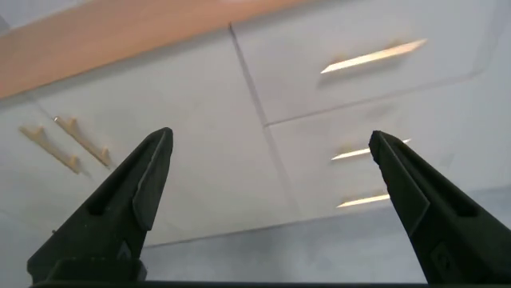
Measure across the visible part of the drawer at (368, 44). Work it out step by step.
Physical span ≈ 36.1 cm
Endpoints: (249, 72), (492, 16)
Span in pixels = √((492 − 249)² + (72 − 16)²) = 249 px
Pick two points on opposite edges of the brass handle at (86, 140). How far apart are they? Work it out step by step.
Physical span ≈ 11.5 cm
Endpoints: (67, 122), (110, 162)
Span in pixels = √((110 − 67)² + (162 − 122)²) = 59 px
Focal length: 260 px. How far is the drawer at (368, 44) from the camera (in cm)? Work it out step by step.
Depth = focal length × physical span ÷ span in pixels = 260 × 36.1 ÷ 249 = 37.7 cm
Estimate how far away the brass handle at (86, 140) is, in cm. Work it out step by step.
Depth = focal length × physical span ÷ span in pixels = 260 × 11.5 ÷ 59 = 50.7 cm
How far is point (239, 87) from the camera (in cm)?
43.8
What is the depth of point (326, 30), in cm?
38.0
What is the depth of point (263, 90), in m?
0.448
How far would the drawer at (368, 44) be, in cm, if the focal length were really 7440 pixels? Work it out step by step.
Depth = focal length × physical span ÷ span in pixels = 7440 × 36.1 ÷ 249 = 1078.7 cm
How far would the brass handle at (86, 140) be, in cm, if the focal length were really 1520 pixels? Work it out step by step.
Depth = focal length × physical span ÷ span in pixels = 1520 × 11.5 ÷ 59 = 296.3 cm
